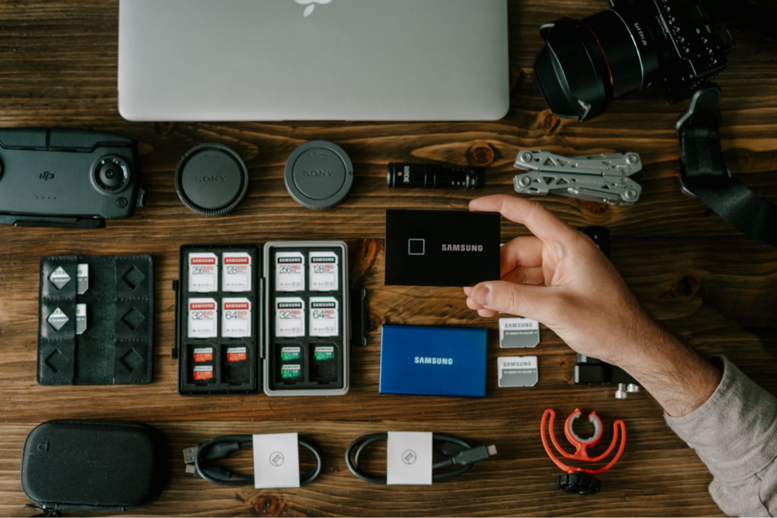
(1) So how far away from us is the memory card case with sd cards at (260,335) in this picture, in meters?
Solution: It's 0.518 m away.
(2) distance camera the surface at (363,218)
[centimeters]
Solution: Its depth is about 53.6 cm.
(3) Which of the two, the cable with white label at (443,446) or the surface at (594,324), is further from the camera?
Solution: The cable with white label at (443,446) is farther.
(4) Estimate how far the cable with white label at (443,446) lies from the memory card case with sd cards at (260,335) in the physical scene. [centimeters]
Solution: I get 16.5 cm.
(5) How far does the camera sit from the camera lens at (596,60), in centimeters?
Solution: 48.9 cm or so.
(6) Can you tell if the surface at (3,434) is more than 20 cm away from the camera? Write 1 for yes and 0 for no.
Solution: 1
